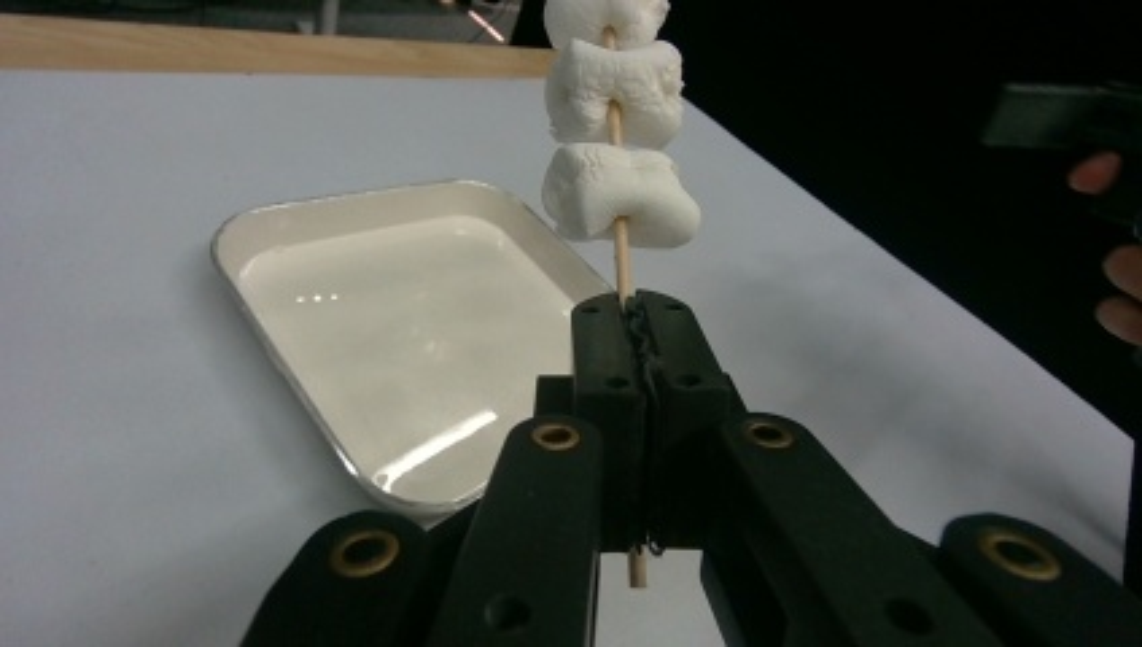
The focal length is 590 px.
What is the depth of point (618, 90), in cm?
11.7
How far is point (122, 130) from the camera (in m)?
0.267
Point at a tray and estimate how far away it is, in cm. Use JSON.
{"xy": [410, 287], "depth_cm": 26.1}
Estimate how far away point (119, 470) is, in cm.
16.8
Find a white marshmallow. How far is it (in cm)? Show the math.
Position in the image: (596, 74)
Edge pixels: (545, 94), (680, 94)
Apparent size = 680 − 545 = 135 px
Actual size ≈ 2.9 cm
Distance = focal length × actual size ÷ apparent size = 590 × 2.9 ÷ 135 = 12.7 cm
